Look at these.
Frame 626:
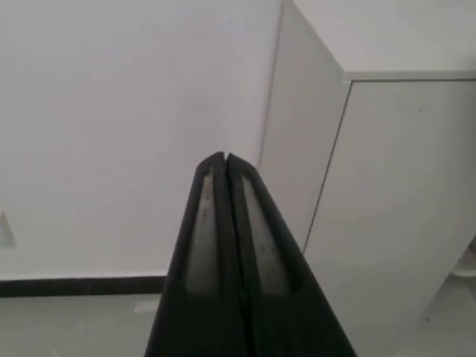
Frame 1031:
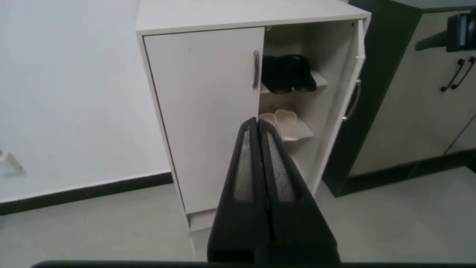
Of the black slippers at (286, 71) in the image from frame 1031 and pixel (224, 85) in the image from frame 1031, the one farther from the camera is the black slippers at (286, 71) in the image from frame 1031.
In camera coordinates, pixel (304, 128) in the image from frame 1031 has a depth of 0.86 m.
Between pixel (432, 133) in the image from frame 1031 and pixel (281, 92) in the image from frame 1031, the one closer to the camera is pixel (281, 92) in the image from frame 1031.
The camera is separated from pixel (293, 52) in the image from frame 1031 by 0.83 m.
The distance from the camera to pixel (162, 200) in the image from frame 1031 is 1.02 m.
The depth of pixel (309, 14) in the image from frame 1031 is 0.49 m.
